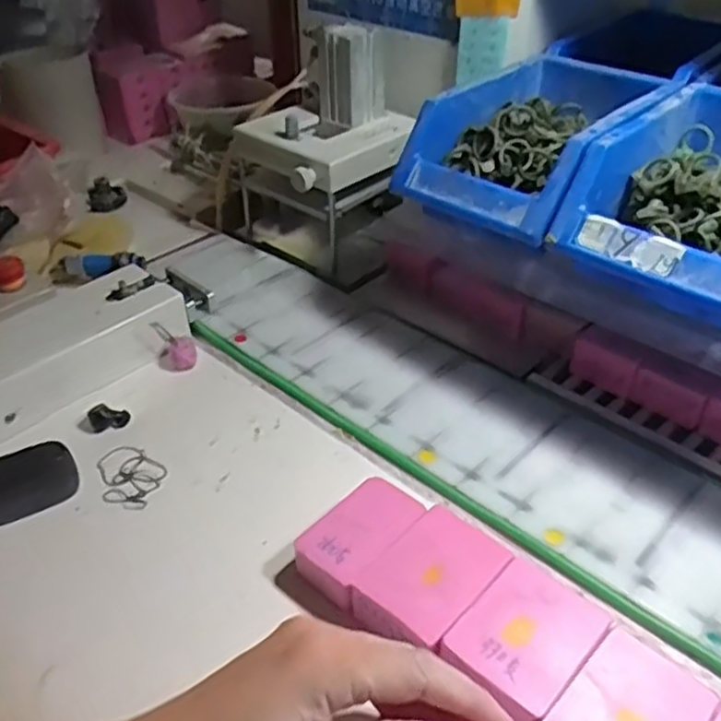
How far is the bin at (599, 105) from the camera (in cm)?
50.5
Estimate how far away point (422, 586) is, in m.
0.36
